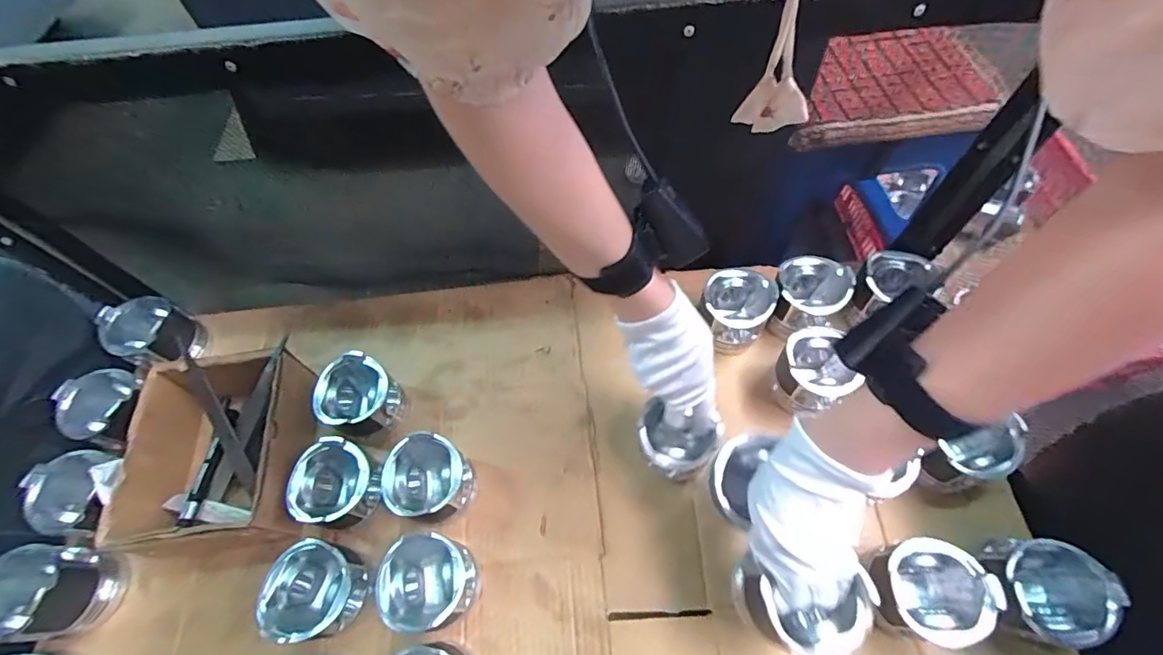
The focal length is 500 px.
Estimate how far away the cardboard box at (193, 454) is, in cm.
55.4
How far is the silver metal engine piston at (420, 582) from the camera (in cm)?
49.1
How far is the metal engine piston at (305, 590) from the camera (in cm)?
48.5
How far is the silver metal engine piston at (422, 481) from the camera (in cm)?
54.2
